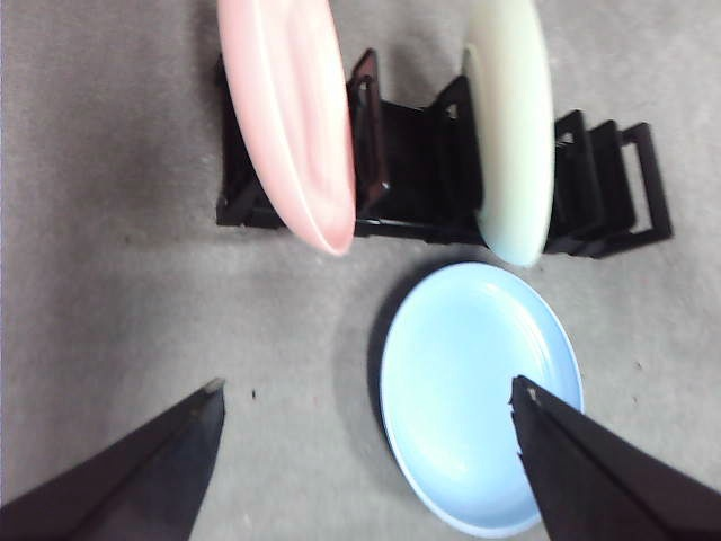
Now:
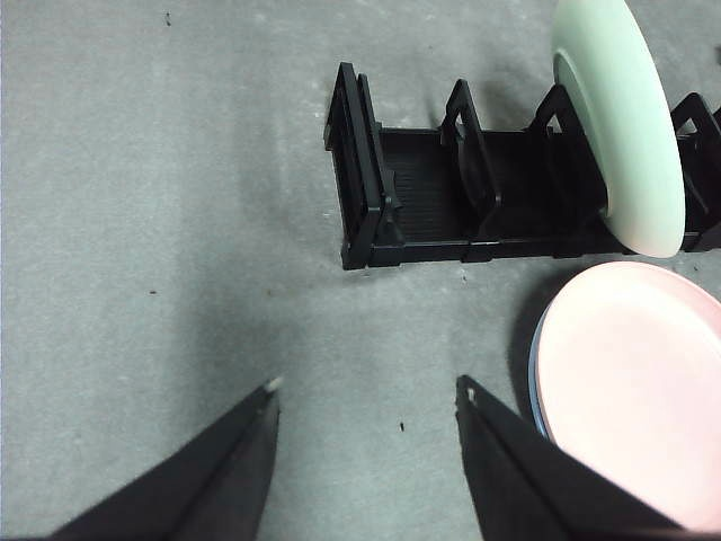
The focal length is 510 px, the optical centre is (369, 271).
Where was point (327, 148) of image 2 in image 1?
[217, 82]
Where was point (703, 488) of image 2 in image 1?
[506, 462]
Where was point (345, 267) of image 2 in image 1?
[218, 222]
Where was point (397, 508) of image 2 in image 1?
[236, 472]
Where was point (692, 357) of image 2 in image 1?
[521, 349]
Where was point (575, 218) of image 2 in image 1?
[452, 210]
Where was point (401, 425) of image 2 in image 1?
[253, 393]
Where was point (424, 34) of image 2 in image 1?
out of view
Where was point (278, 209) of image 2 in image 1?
[150, 143]
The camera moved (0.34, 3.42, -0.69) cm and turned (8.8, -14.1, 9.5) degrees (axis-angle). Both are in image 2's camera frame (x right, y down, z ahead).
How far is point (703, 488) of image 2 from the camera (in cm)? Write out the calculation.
Match in image 1: (506, 462)
Lens distortion: small
With the camera's turn undone = (506, 462) rotated by (-8.8, 14.1, -9.5) degrees = (715, 545)
Disparity in y = 545 − 488 = 57 px
Pixels from centre = 545 − 271 = 274 px
Depth = (focal length × move down − pixels from centre × move ahead) / disparity = (510 × 3.42 − 274 × (-0.69)) / 57 = (1744.2 − (-189.06)) / 57 = 1933.26 / 57 = 33.9 cm
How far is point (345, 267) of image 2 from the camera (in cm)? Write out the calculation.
Match in image 1: (218, 222)
Lens distortion: small
With the camera's turn undone = (218, 222) rotated by (-8.8, 14.1, -9.5) degrees = (348, 315)
Disparity in y = 315 − 267 = 48 px
Pixels from centre = 315 − 271 = 44 px
Depth = (focal length × move down − pixels from centre × move ahead) / disparity = (510 × 3.42 − 44 × (-0.69)) / 48 = (1744.2 − (-30.36)) / 48 = 1774.56 / 48 = 37.0 cm
